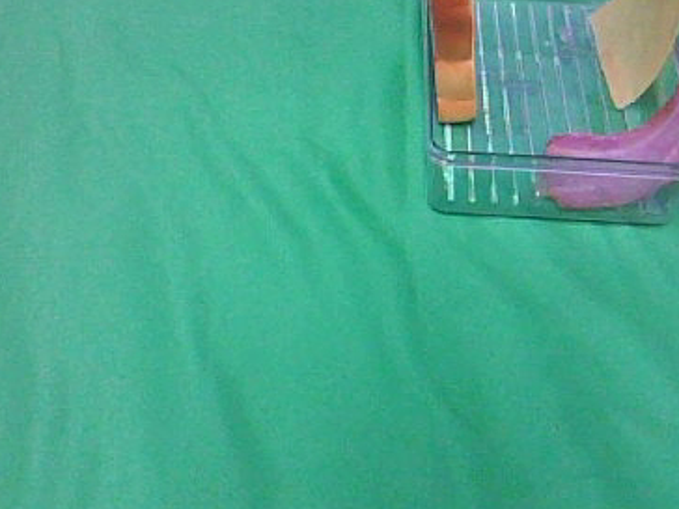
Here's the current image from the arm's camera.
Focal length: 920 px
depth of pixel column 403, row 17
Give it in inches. Somewhere near 21.7 inches.
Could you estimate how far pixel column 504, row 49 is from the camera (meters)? 0.537 meters or so.
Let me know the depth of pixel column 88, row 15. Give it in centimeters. Approximately 54.0 centimeters.
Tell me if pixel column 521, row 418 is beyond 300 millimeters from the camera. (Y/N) Y
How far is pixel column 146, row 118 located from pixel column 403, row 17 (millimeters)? Approximately 170 millimeters.
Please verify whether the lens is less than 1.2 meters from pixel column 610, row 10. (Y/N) Y
